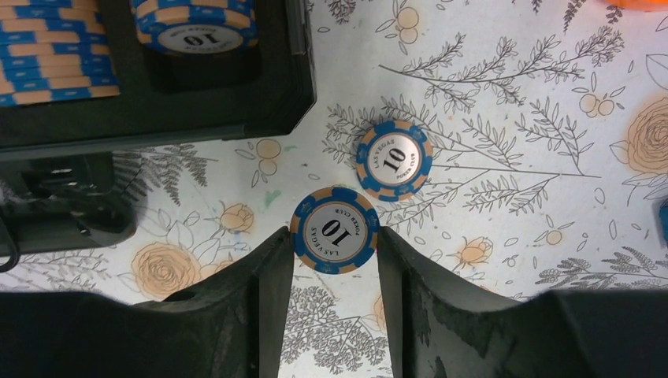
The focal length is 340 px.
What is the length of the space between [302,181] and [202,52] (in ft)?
0.265

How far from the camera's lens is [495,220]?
196mm

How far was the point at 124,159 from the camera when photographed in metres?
0.181

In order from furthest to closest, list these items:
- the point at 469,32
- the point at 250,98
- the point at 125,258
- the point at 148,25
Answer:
the point at 125,258 > the point at 469,32 > the point at 250,98 > the point at 148,25

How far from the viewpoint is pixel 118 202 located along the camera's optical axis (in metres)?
0.161

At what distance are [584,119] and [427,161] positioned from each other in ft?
0.288

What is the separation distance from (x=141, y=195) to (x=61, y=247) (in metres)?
0.046

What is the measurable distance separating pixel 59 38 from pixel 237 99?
55 mm

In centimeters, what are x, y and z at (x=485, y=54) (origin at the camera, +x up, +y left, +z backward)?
(6.9, -7.4, -16.9)

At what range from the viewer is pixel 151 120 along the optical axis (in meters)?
0.123

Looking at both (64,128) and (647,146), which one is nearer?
(64,128)

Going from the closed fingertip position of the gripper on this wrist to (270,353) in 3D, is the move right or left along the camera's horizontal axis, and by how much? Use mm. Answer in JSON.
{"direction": "left", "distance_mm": 18}

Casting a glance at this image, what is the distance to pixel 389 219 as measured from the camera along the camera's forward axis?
194 mm

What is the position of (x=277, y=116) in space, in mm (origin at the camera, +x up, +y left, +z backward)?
(28, 22, -125)

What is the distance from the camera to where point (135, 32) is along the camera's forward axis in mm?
114

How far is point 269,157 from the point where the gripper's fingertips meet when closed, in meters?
0.061

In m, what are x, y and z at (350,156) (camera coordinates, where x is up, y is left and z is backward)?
(0.020, -0.007, -0.183)

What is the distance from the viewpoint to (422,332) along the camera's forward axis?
0.069 meters

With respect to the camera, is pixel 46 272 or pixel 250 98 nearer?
pixel 250 98

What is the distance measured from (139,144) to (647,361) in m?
0.142

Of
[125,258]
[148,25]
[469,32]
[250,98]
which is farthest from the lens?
[125,258]

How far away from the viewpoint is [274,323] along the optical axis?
0.339 ft

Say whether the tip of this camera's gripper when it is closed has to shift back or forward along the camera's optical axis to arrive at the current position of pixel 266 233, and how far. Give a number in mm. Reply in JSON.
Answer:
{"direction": "forward", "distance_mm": 46}

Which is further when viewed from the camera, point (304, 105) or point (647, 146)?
point (647, 146)

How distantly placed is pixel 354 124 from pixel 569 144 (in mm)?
118

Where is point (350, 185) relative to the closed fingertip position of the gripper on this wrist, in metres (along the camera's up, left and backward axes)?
(0.022, -0.008, -0.038)

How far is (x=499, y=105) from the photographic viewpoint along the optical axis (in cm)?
17.6
